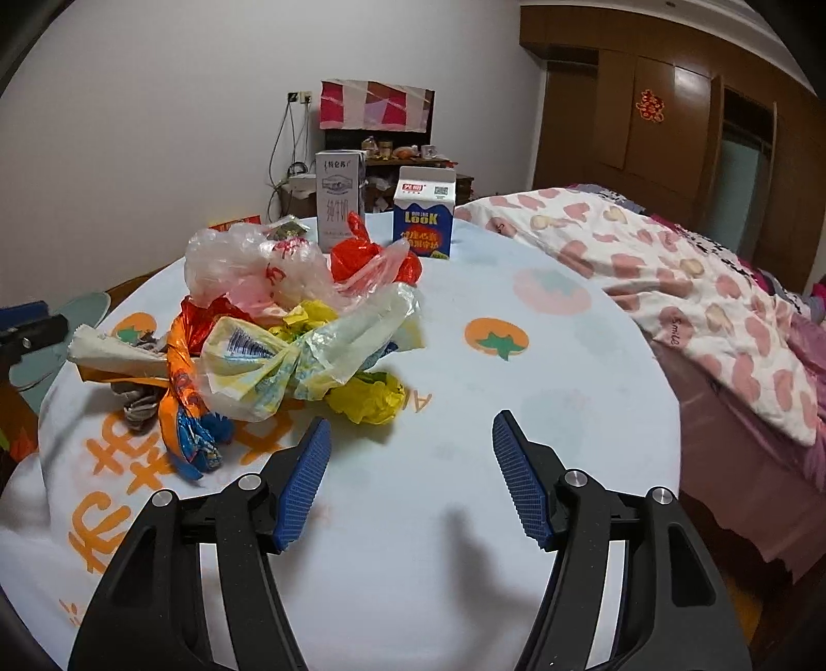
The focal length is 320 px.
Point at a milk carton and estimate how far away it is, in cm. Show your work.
Location: (426, 192)
Endpoints: (393, 207), (452, 214)
Span in the image = √((452 − 393)² + (214 − 207)²) = 59 px
Real span ≈ 6.9 cm
Distance from the camera = focal length × real span / span in the image = 320 × 6.9 / 59 = 37.4 cm
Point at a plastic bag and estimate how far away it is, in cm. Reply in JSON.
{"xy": [248, 369], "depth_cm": 14.0}
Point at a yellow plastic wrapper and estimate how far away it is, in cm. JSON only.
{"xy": [371, 397], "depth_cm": 16.5}
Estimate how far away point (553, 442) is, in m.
0.173
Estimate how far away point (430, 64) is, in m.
1.967
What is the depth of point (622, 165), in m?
2.303
